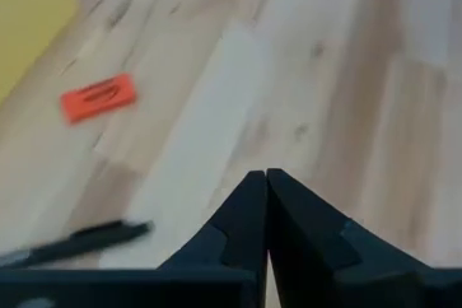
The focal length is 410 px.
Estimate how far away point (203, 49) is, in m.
0.313
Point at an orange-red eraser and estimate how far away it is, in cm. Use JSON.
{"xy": [87, 101], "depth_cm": 27.1}
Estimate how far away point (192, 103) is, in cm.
28.5
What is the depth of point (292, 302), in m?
0.079
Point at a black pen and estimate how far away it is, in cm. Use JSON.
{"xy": [112, 233], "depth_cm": 22.5}
